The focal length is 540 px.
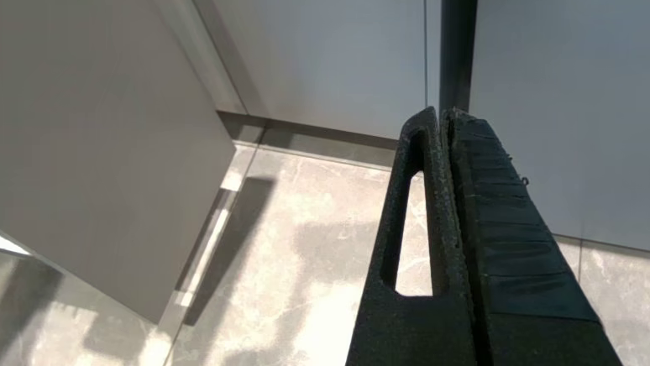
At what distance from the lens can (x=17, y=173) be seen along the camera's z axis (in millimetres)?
502

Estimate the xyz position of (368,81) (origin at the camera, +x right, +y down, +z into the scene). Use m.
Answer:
(0.058, -0.132, 0.694)

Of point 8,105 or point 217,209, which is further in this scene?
point 217,209

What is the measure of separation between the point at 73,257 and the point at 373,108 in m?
0.394

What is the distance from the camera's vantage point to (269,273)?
30.94 inches

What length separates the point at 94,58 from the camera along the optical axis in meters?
0.561

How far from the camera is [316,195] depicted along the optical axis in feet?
2.677

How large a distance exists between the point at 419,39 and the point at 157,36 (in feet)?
0.990

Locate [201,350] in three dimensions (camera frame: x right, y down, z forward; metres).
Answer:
(-0.158, 0.221, 0.765)

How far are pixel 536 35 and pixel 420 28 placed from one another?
0.158 meters

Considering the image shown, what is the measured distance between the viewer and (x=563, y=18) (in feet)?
1.377

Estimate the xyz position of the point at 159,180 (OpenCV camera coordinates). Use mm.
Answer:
(-198, -4, 701)

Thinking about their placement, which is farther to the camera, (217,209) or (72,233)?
(217,209)

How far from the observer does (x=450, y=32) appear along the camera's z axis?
0.566 metres

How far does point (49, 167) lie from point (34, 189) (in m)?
0.023

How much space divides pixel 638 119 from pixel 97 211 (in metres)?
0.562

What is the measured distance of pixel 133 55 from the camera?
0.613 m

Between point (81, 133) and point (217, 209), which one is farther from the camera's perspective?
point (217, 209)

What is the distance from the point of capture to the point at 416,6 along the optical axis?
553 mm

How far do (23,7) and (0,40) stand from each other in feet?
0.119

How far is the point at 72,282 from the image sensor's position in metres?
0.839
